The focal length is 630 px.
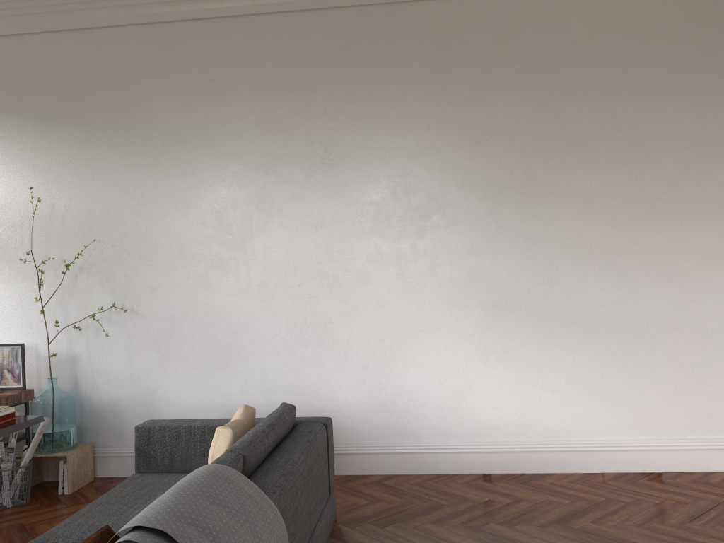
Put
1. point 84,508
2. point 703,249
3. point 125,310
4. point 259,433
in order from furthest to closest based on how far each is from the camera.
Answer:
point 125,310
point 703,249
point 84,508
point 259,433

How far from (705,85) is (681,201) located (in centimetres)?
87

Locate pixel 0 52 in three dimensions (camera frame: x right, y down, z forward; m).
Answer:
(-3.00, -1.93, 5.20)

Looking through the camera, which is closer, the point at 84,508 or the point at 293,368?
the point at 84,508

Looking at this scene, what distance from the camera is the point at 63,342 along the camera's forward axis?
5.15 metres

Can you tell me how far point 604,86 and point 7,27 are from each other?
189 inches

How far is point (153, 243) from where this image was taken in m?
5.07

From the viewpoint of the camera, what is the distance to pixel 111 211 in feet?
16.7

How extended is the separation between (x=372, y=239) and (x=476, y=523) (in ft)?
7.19

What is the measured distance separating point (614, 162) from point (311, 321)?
8.52 feet

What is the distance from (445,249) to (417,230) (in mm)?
267

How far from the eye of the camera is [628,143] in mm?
4696

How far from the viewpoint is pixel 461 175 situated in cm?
482

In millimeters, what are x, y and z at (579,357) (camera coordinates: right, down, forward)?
(1643, 546, 4737)

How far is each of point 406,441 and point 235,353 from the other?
152 cm

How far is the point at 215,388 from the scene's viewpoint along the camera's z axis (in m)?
5.02

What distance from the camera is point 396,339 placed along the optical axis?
4.87 meters

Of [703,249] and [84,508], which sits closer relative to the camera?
[84,508]

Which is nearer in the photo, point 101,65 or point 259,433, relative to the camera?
point 259,433

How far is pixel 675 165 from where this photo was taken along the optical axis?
15.3ft

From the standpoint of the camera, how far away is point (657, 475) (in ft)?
15.0

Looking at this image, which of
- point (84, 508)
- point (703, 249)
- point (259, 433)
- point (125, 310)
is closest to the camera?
point (259, 433)

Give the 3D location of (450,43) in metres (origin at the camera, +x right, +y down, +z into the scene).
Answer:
(0.68, -1.86, 4.82)
